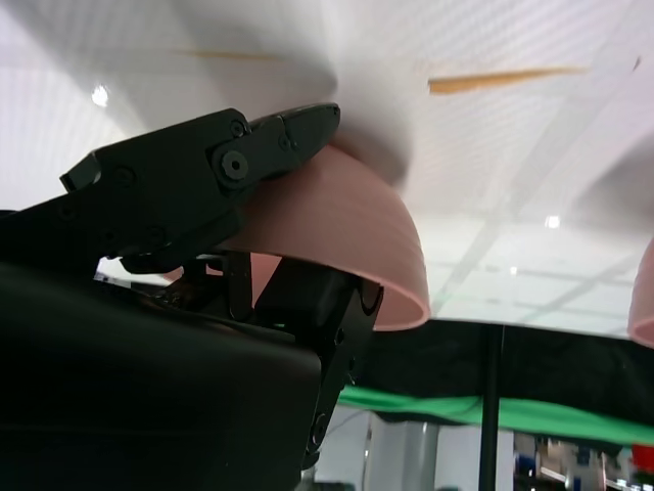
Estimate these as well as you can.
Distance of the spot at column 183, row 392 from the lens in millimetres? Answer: 63mm
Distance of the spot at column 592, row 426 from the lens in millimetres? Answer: 625mm
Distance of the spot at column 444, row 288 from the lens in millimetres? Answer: 349mm
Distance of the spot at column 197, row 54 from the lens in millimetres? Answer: 138mm
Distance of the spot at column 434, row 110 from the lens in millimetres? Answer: 148mm
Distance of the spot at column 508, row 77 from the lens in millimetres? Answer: 128mm
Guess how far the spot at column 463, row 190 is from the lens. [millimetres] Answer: 198mm
